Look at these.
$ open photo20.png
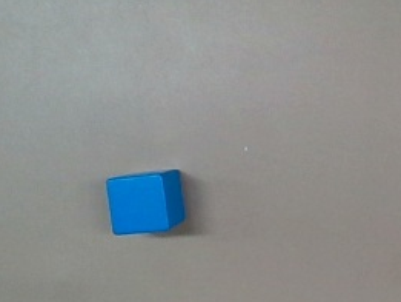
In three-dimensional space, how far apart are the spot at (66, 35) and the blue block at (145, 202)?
7.0 inches

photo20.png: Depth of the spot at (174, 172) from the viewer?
21.6 inches

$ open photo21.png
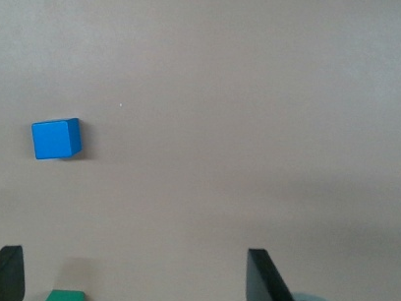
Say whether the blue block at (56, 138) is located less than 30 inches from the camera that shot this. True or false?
true

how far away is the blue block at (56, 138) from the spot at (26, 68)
4.9 inches

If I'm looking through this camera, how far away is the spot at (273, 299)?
4.8 inches

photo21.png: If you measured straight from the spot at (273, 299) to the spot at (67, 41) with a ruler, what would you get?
19.2 inches

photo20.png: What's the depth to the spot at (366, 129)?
20.3 inches

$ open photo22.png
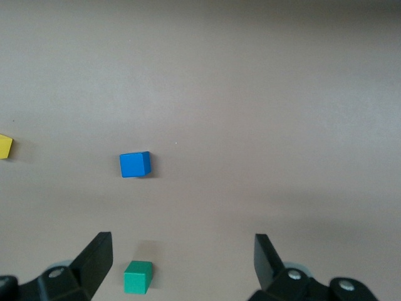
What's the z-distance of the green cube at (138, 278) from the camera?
20.7 inches

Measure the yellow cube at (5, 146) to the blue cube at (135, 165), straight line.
12.7 inches

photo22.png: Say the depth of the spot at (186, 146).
21.4 inches

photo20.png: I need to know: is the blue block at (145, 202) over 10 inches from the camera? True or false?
true

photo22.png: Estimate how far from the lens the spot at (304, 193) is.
21.1 inches

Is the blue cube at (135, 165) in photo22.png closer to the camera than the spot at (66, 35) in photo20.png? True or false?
true

